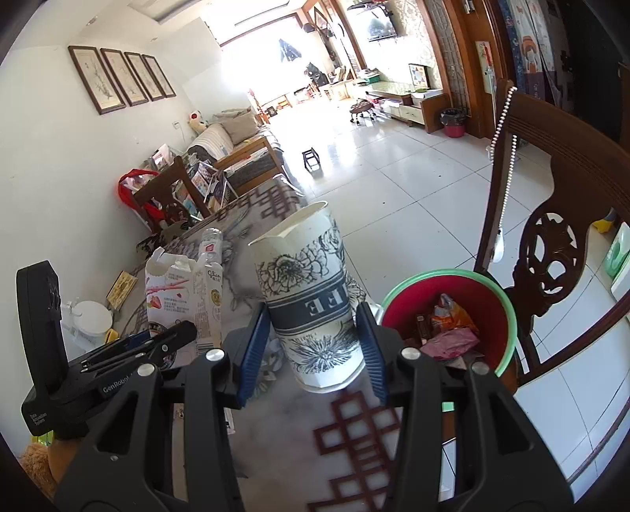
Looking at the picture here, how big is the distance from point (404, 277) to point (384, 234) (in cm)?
34.9

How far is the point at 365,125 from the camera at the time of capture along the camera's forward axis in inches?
113.14

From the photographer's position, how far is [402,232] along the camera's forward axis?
1.394m

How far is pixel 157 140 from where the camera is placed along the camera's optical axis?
169.8 centimetres

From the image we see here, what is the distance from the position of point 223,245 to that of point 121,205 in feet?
3.253

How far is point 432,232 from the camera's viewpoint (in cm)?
129.8

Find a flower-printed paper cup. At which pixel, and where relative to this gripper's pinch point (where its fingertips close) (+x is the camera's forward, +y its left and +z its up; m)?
(311, 299), offset (-0.021, 0.002, 0.013)

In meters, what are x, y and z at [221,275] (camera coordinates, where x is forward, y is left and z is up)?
(0.211, 0.085, -0.026)

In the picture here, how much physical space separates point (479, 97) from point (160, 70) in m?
3.658

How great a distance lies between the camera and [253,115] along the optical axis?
3.179m

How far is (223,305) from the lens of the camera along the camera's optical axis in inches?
17.72

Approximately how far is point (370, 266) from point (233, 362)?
1301 millimetres

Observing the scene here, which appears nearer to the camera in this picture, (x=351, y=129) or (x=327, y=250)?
(x=327, y=250)

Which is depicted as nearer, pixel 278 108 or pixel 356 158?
pixel 356 158

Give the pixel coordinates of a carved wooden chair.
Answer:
(551, 256)

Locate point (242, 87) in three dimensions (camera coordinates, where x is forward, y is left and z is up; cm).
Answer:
(304.7, 108.8, 247.4)

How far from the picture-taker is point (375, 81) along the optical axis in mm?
2944

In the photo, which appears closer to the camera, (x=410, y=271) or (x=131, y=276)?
(x=131, y=276)

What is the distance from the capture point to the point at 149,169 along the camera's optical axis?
133.5 centimetres

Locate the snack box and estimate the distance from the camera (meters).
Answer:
(177,299), 0.181 meters
